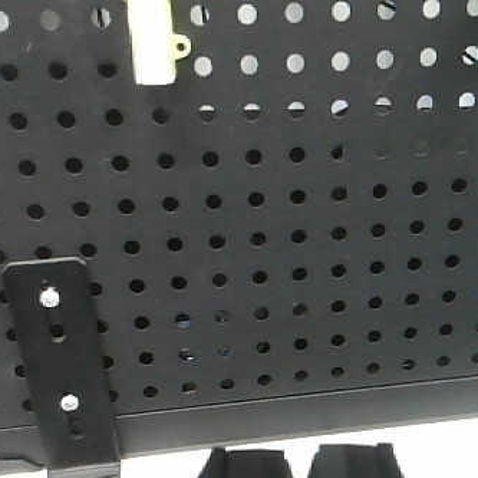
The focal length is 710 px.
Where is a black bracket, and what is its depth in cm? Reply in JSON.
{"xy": [49, 297], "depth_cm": 26.9}
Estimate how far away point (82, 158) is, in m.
0.251
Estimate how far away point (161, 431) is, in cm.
30.5
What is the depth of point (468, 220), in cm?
28.7
